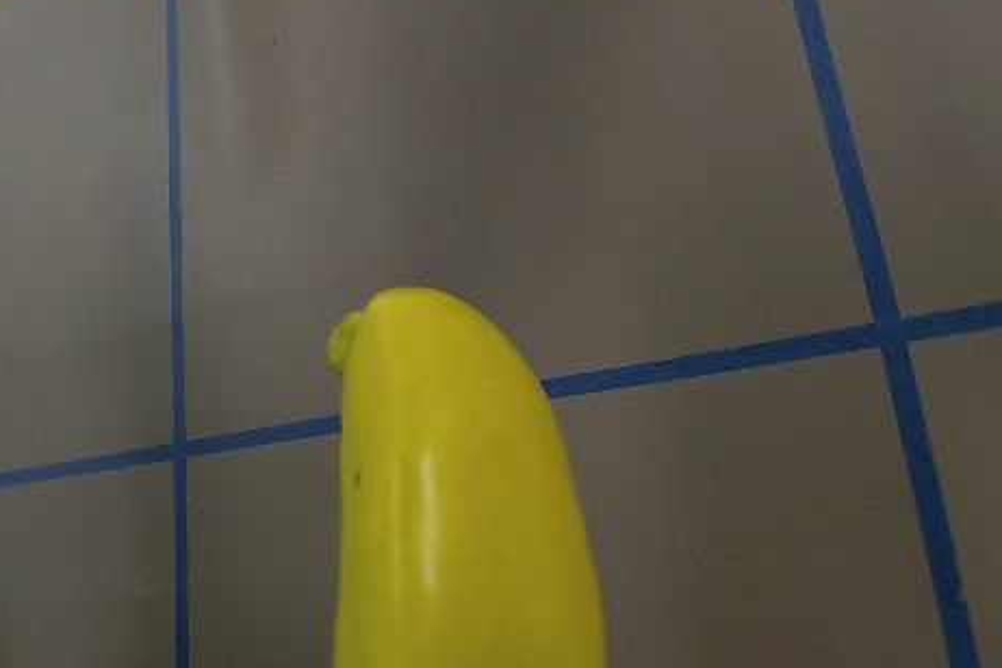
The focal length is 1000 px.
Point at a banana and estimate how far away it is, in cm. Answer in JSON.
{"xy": [471, 664], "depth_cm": 14.0}
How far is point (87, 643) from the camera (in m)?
0.625
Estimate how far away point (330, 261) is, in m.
0.581
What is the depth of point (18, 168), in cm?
76.6
